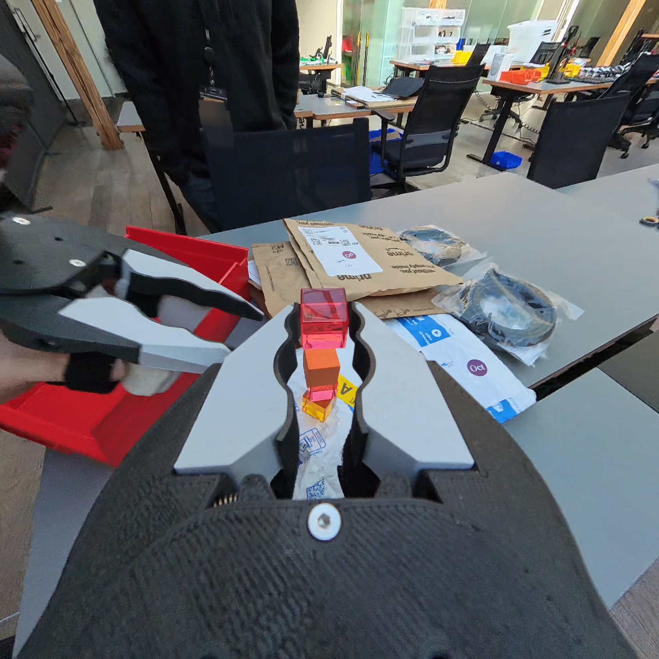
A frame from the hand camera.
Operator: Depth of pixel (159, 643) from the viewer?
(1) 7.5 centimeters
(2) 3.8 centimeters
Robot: 2
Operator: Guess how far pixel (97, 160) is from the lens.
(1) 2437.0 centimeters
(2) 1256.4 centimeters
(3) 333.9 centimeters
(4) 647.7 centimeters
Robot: 3
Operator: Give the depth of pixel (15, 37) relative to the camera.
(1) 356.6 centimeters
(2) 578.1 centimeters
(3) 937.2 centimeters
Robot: 1
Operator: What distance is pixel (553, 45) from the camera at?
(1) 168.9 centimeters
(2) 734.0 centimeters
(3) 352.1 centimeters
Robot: 3
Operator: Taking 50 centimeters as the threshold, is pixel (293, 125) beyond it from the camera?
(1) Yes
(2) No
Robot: 1
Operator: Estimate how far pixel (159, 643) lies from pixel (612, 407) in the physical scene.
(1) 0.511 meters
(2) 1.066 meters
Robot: 1
